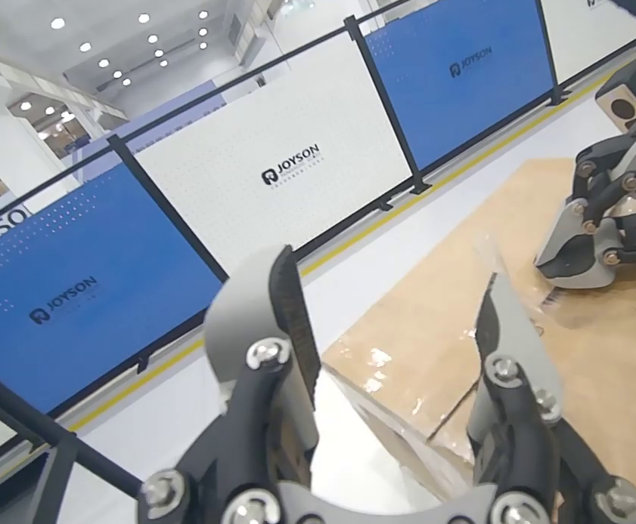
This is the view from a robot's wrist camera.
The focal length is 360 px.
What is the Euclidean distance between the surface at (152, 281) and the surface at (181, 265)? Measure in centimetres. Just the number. 17.8
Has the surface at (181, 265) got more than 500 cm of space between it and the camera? no
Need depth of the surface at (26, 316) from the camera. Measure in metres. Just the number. 2.096
